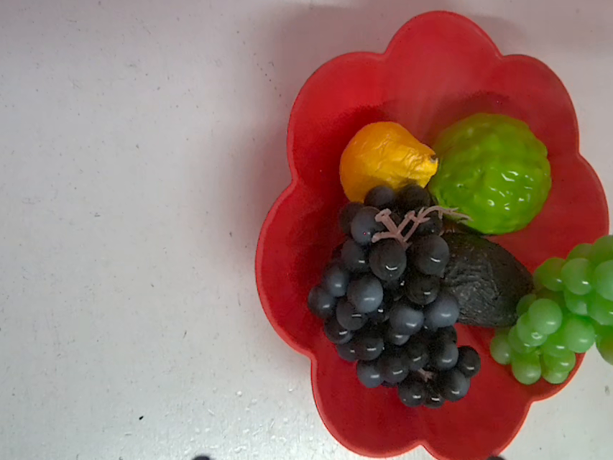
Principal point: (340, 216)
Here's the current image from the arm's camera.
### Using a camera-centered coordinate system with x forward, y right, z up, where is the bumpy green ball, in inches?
(11.2, 3.4, 0.8)

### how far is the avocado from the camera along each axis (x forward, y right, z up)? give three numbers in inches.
(11.4, 3.4, -1.5)

